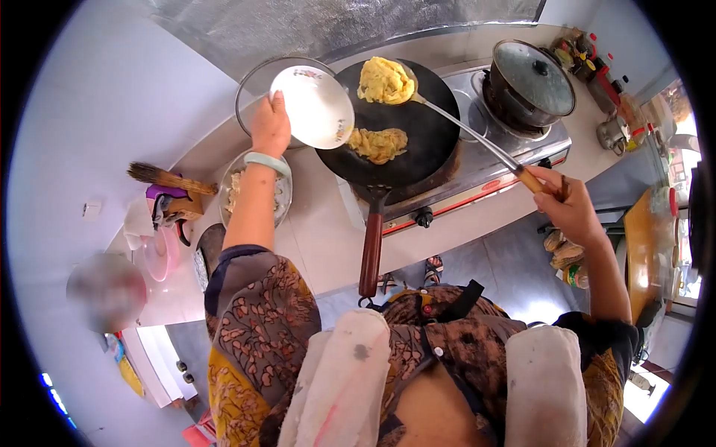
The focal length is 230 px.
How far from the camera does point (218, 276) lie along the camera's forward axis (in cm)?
24.6

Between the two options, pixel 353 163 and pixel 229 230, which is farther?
pixel 353 163

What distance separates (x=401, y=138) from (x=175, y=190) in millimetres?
801

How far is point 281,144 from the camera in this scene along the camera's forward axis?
31.0 centimetres

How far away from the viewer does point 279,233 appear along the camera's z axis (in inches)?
27.35

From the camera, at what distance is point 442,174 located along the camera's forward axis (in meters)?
0.513

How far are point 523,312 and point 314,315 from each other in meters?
1.407

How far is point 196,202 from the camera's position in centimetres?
84.8

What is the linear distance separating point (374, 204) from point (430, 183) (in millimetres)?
175

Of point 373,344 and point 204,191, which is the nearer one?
point 373,344

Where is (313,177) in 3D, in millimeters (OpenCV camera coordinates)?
(-141, -133, 745)

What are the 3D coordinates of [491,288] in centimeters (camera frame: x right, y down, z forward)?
(75.6, 39.1, 106.9)

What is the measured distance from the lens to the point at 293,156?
740 millimetres

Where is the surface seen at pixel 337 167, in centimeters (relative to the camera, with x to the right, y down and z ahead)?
(-3.8, -10.2, 45.6)

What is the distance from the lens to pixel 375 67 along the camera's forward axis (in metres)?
0.342

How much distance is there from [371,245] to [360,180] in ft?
0.458

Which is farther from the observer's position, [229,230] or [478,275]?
[478,275]

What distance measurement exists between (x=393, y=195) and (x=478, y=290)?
278 mm

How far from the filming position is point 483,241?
1156mm

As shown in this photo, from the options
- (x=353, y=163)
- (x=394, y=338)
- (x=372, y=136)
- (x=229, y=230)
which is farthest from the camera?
(x=372, y=136)

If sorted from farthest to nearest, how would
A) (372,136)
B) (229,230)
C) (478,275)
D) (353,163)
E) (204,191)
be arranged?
1. (478,275)
2. (204,191)
3. (372,136)
4. (353,163)
5. (229,230)

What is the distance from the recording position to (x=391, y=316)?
1.166 ft

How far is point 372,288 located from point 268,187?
0.795 ft
